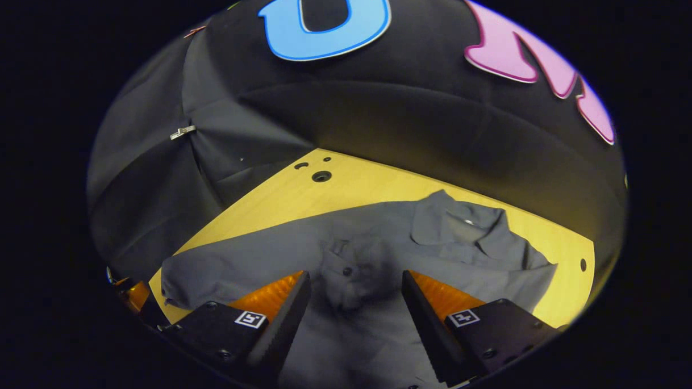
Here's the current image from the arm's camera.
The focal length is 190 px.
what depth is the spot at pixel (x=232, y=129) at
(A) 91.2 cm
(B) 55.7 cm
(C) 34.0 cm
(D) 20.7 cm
(B)
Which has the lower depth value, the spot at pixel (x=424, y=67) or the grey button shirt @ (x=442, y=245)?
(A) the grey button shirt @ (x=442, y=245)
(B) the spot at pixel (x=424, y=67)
(B)
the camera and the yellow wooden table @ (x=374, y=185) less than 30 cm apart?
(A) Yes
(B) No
(B)
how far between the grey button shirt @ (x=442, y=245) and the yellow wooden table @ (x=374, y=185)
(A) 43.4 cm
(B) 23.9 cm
(B)
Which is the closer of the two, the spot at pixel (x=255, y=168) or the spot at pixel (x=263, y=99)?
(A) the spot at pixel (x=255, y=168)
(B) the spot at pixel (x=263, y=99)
(B)
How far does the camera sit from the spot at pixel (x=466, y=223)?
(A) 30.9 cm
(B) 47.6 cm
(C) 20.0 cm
(A)
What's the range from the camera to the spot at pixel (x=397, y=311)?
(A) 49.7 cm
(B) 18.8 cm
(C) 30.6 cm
(B)
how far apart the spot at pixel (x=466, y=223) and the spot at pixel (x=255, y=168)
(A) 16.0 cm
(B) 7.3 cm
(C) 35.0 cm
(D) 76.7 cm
(D)
